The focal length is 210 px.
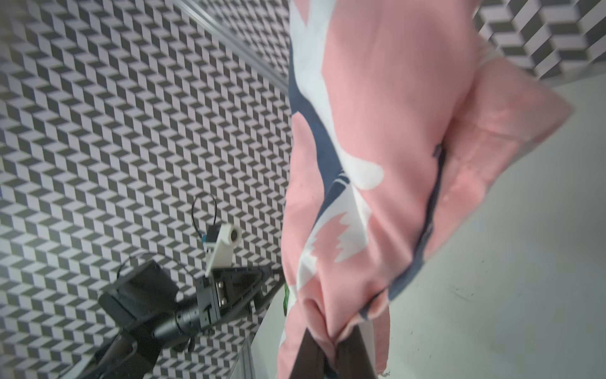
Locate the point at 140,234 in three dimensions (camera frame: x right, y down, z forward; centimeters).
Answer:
(-43.5, 10.4, 55.9)

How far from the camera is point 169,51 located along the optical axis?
55.2 cm

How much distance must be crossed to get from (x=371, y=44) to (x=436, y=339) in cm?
28.7

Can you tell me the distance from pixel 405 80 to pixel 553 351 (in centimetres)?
24.9

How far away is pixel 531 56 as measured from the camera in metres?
0.277

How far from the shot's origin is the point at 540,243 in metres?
0.202

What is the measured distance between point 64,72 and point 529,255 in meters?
0.855

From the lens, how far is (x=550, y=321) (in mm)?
176

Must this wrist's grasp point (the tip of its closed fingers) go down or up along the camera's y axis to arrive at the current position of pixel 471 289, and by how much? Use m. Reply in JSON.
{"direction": "down", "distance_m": 0.047}

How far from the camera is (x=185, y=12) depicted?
0.555 metres

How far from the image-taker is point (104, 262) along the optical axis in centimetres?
52.9

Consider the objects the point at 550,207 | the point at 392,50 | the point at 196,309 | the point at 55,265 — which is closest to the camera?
the point at 392,50

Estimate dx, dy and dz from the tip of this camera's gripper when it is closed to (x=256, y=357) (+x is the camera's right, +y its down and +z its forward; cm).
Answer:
(-13.7, 36.4, 47.9)

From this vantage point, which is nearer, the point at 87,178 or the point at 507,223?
the point at 507,223

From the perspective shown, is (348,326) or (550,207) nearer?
(348,326)

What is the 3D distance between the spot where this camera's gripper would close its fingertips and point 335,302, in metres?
0.026

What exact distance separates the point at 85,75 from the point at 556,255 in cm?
84.6

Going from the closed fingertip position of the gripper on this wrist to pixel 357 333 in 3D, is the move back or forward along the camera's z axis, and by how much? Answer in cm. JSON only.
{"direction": "back", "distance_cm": 2.7}

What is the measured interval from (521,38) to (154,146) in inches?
28.85

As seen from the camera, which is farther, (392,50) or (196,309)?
(196,309)

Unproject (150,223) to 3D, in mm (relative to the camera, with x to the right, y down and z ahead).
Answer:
(-414, 77, 566)

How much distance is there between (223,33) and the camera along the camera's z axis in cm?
58.2

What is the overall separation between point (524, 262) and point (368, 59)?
0.259m

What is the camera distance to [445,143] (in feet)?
0.220

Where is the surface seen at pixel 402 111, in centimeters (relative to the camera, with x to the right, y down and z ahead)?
(2.9, -2.2, 6.3)

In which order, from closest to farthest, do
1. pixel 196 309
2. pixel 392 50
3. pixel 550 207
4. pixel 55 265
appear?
pixel 392 50, pixel 550 207, pixel 196 309, pixel 55 265

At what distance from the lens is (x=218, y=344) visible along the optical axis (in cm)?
69.1
